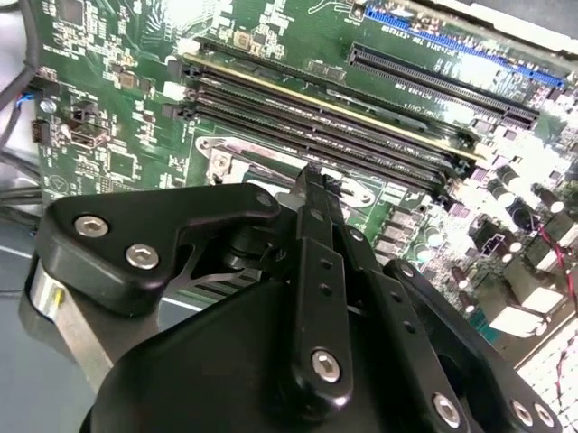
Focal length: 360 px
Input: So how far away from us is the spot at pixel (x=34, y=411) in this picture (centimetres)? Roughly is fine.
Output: Its depth is about 18 centimetres.
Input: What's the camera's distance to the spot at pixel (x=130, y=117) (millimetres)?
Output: 192 millimetres.
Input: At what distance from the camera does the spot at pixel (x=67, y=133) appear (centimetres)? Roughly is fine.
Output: Maybe 19 centimetres.
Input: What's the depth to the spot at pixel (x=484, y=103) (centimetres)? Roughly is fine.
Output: Approximately 16 centimetres.
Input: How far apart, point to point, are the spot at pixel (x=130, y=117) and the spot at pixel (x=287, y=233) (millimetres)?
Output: I get 130 millimetres.
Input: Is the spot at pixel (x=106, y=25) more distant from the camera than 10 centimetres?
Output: yes
